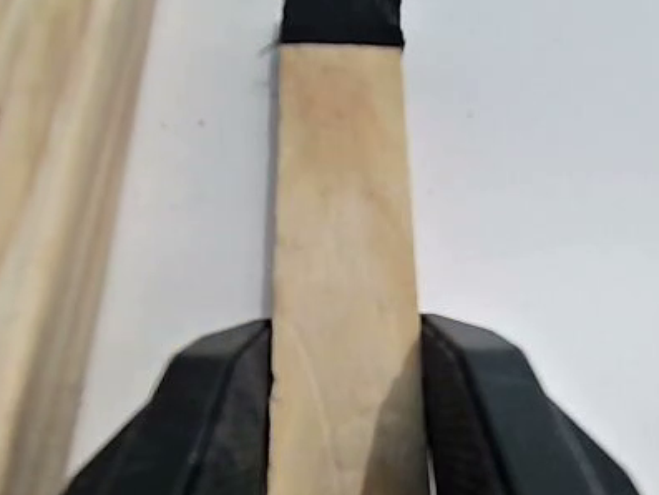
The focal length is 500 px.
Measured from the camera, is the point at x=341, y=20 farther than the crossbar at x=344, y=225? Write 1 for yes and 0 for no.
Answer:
1
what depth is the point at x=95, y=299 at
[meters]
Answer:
0.097
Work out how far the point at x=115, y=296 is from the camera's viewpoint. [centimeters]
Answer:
9.9
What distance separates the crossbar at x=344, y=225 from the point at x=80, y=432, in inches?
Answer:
2.5
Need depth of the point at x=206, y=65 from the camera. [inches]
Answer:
4.8
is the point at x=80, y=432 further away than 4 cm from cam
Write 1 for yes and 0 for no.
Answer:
1
